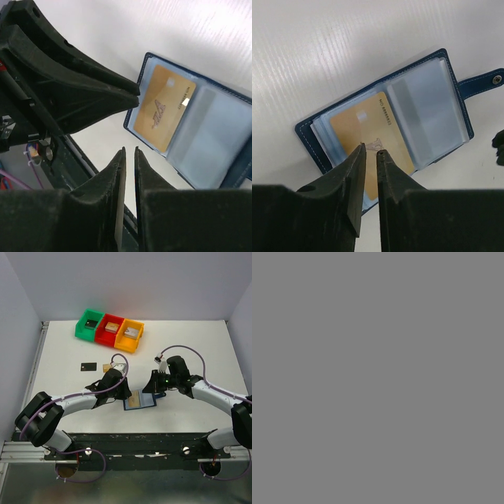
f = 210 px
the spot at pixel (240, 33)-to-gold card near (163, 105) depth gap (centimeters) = 5.3
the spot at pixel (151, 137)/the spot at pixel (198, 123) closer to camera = spot at pixel (198, 123)
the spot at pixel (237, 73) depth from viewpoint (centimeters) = 17.6
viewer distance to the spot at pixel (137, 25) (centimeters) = 24.8
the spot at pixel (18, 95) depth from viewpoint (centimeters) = 16.1
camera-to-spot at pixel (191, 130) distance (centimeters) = 20.4
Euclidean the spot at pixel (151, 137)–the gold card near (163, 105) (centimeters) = 4.3
